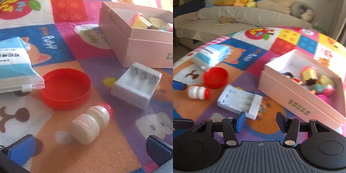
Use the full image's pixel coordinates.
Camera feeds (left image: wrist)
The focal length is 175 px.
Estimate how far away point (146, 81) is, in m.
0.22
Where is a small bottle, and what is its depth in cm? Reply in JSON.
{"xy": [91, 124], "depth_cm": 15.2}
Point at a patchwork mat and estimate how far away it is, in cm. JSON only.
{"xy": [66, 10], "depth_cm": 43.2}
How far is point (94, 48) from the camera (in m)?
0.31
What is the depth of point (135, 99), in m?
0.20
